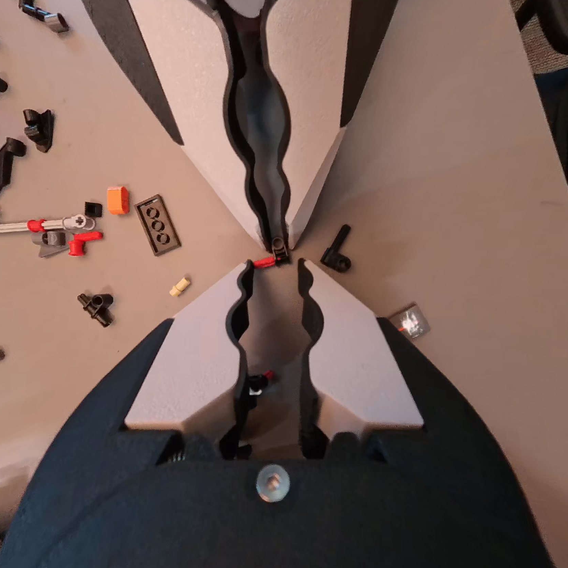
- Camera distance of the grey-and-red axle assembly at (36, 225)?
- About 0.156 m
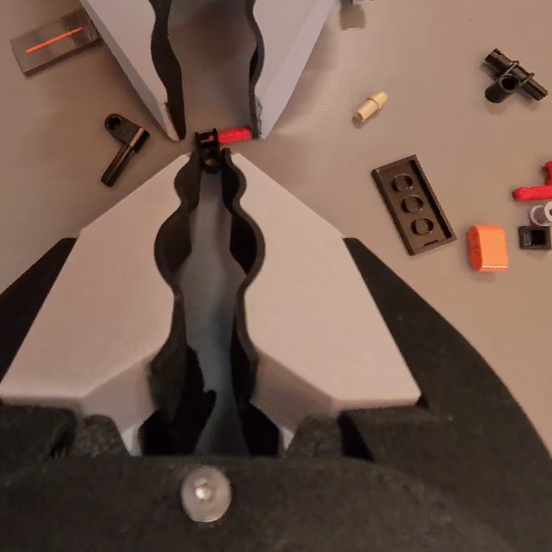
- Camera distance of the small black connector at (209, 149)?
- About 0.145 m
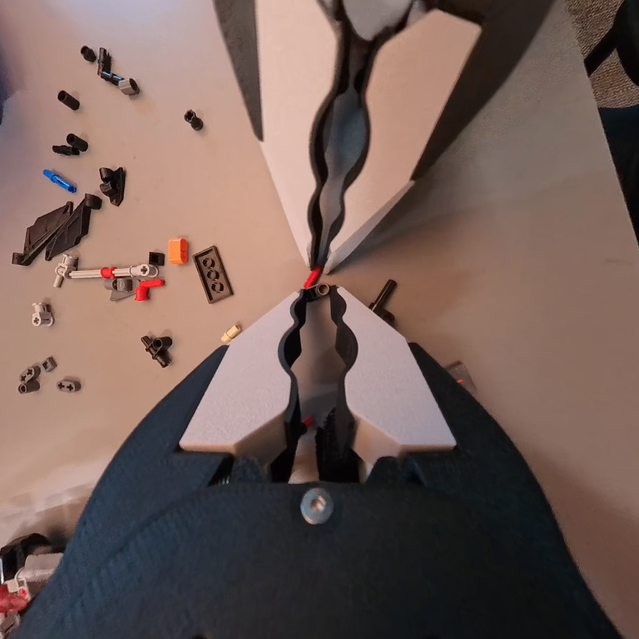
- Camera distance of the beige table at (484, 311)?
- About 0.140 m
